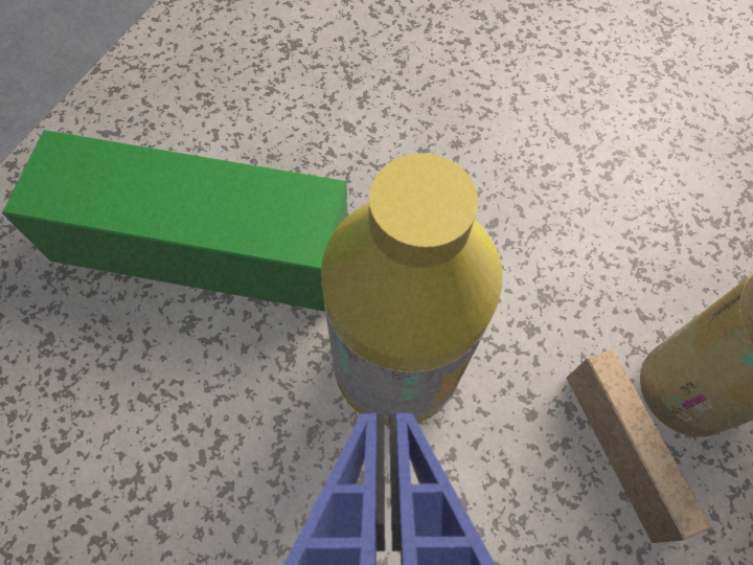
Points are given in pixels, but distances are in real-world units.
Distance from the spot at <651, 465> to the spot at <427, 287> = 14.5 centimetres
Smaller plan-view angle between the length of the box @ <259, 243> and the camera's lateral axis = 11 degrees
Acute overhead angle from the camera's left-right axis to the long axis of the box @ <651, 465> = 69 degrees
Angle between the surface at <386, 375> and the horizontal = 90 degrees
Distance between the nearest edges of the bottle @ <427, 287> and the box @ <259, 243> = 1.2 centimetres
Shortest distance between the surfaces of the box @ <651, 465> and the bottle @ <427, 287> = 5.2 centimetres
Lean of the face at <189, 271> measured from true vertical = 0 degrees
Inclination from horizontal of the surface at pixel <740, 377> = 90 degrees
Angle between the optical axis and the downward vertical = 24 degrees
